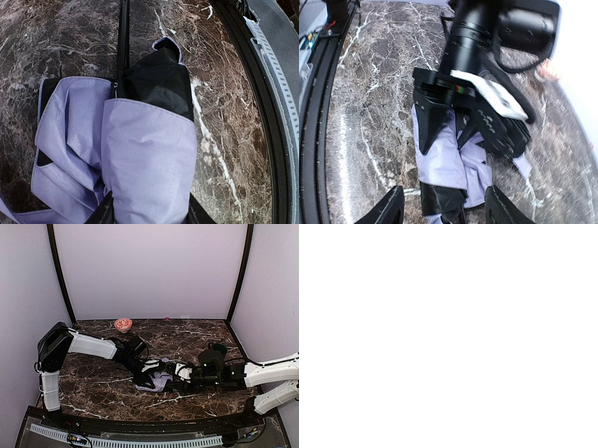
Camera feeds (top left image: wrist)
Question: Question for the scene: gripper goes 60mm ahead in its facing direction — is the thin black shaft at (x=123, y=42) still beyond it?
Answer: yes

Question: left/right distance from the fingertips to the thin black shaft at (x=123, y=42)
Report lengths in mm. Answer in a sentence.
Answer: The sideways correction needed to align the end effector with the thin black shaft at (x=123, y=42) is 27mm to the left.

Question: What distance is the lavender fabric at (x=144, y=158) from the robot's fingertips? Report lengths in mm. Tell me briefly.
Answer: The lavender fabric at (x=144, y=158) sits 41mm from the gripper's fingertips.

